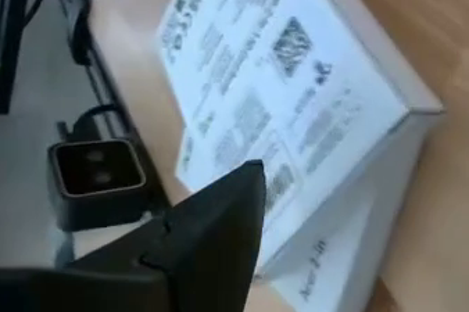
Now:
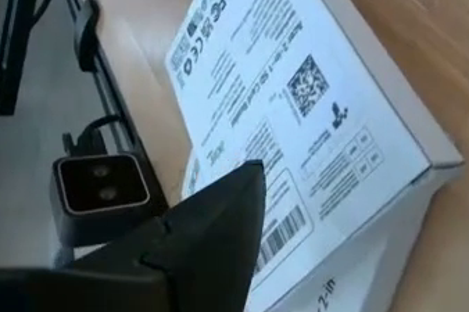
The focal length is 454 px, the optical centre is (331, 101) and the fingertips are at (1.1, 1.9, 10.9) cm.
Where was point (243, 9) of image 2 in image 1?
out of view
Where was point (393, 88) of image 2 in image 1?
[372, 40]
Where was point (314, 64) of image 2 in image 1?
[298, 25]
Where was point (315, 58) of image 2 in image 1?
[299, 20]
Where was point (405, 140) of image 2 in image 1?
[386, 89]
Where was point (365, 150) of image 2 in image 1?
[348, 103]
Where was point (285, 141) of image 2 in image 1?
[273, 104]
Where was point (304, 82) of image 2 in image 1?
[289, 44]
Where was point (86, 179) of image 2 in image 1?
[82, 164]
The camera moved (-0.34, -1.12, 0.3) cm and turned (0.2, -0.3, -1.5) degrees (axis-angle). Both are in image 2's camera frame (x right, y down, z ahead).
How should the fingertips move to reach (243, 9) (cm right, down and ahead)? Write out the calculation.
In image 1: out of view, so can't triangulate
Depth ≈ 15.5 cm
Right of the camera = (x - centre x) · depth / focal length = (243 - 331) · 15.5 / 454 = -3.0 cm
Down from the camera = (y - centre y) · depth / focal length = (9 - 101) · 15.5 / 454 = -3.1 cm
Offset = (right, down, depth) - fingertips = (-3.0, -3.1, 15.5) - (1.1, 1.9, 10.9) = (-4.1, -5.0, 4.6) cm
Between the fingers? no
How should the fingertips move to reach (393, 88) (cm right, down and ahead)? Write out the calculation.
In image 1: (372, 40)
Lens distortion: small
Corrected for the turn = (372, 40) rotated by (-0.2, 0.3, 1.5) degrees = (376, 43)
Parallax in y = 43 - 88 = -45 px
Pixels from centre = 43 - 101 = -58 px
Depth = (focal length · move down - pixels from centre · move ahead) / parallax = (454 · (-1.12) - (-58) · 0.3) / (-45) = (-508.48 - (-17.4)) / (-45) = -491.08 / (-45) = 10.9 cm
Right of the camera = (x - centre x) · depth / focal length = (393 - 331) · 10.9 / 454 = 1.5 cm
Down from the camera = (y - centre y) · depth / focal length = (88 - 101) · 10.9 / 454 = -0.3 cm
Offset = (right, down, depth) - fingertips = (1.5, -0.3, 10.9) - (1.1, 1.9, 10.9) = (0.4, -2.2, 0.0) cm
Between the fingers? no
